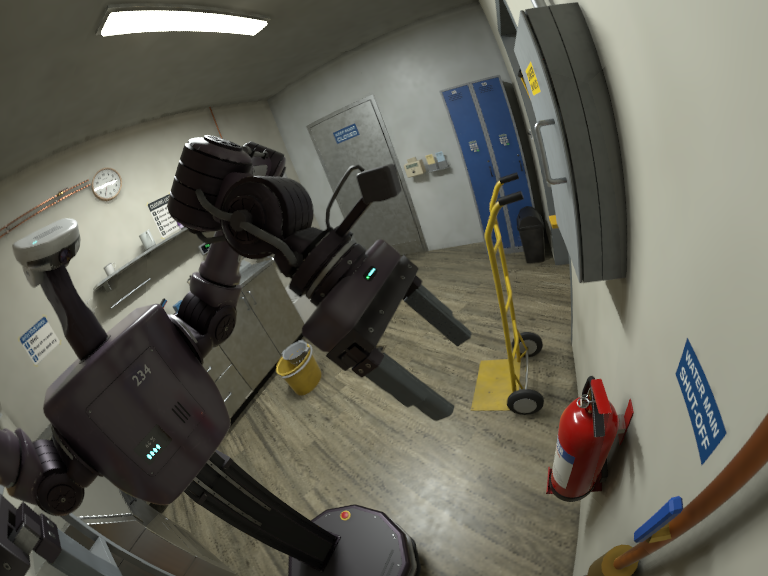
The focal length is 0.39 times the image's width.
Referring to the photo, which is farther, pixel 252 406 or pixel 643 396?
pixel 252 406

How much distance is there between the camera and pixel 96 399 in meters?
0.271

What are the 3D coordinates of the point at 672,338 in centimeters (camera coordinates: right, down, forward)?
(41.6, 7.3, 29.1)

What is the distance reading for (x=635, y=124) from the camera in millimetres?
296

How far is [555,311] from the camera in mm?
2005

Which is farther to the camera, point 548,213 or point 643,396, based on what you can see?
point 548,213

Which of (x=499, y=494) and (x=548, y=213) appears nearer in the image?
(x=499, y=494)

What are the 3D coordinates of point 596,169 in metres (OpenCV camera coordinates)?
(0.392, -0.219, 0.433)

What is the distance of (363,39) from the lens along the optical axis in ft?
8.374

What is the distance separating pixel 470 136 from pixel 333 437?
108.68 inches

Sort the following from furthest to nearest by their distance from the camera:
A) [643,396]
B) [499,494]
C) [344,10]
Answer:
1. [344,10]
2. [499,494]
3. [643,396]

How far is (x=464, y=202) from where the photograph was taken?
3.366m

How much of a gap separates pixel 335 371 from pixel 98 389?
2.138 m

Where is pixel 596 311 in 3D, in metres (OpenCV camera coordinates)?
(0.733, 0.081, 0.864)

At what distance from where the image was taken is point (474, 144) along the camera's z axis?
257.1 centimetres

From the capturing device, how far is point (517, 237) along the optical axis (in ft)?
9.527

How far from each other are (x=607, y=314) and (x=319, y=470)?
1.653 meters

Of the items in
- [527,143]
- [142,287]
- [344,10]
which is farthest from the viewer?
[527,143]

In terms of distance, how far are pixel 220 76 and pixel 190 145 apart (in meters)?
2.952

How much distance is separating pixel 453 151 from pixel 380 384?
3.372 m

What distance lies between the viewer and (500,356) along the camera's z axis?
1861 millimetres

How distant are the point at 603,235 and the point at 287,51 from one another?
3091 millimetres

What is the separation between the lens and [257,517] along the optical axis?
2.120ft
